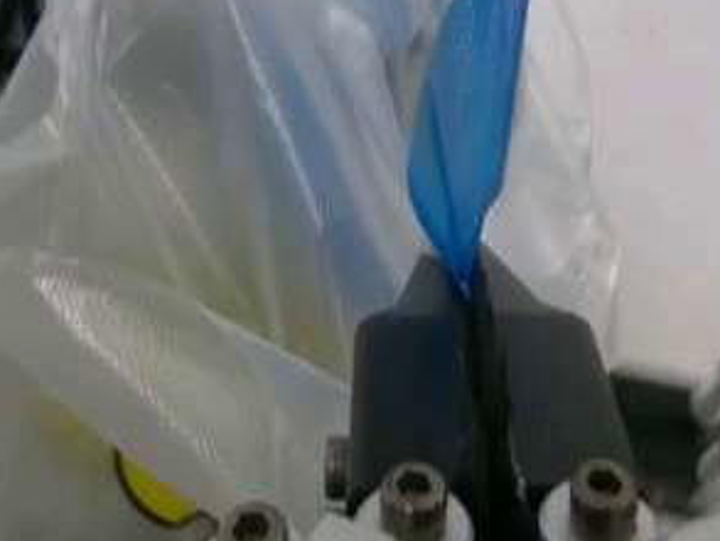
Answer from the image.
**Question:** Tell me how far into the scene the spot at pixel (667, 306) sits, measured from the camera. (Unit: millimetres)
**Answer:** Around 449 mm.

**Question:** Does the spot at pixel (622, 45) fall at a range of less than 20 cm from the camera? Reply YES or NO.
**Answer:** NO

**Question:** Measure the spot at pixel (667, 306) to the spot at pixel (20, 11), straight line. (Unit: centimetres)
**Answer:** Roughly 35.3 cm in a straight line.

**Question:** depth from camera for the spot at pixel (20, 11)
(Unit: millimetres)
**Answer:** The spot at pixel (20, 11) sits about 245 mm away.

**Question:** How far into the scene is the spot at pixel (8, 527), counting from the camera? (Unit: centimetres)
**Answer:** About 27.6 cm.

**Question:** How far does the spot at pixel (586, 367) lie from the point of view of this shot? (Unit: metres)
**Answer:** 0.109 m, roughly.

